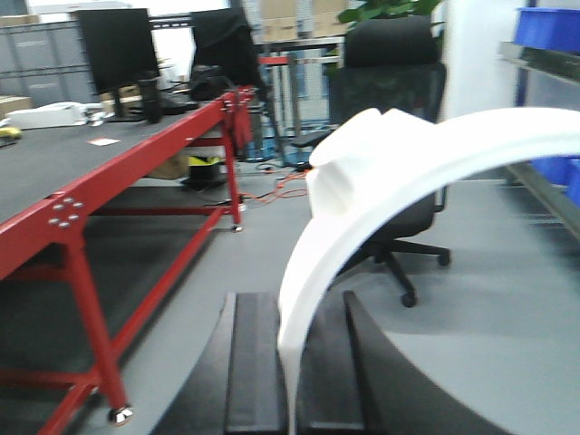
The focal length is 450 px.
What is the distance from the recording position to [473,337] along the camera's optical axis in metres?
1.623

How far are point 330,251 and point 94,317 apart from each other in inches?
53.78

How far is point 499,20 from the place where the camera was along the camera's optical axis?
2499 mm

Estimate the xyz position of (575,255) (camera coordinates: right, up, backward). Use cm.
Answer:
(127.0, -23.3, -201.4)

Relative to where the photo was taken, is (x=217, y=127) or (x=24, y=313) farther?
(x=217, y=127)

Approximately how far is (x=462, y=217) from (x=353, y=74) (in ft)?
3.426

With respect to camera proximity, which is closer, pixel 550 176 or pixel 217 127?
pixel 550 176

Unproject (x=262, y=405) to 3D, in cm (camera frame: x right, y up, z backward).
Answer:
(-0.5, -3.4, -7.5)

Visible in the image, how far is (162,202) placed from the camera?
3117 millimetres

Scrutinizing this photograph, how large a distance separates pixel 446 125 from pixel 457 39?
2797mm

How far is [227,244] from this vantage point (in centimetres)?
247.1

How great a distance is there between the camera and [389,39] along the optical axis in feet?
6.253

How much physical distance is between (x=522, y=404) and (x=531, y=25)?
5.370 ft

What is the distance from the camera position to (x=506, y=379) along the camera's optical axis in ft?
4.718

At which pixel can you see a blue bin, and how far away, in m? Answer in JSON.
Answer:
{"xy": [548, 27], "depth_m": 1.913}

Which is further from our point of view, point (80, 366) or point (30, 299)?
point (30, 299)

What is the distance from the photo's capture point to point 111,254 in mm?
2498

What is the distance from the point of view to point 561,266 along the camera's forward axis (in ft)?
6.397
